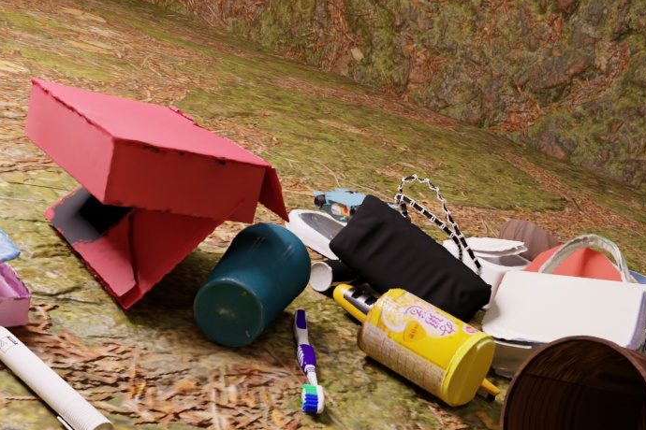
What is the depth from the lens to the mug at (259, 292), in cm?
72.4
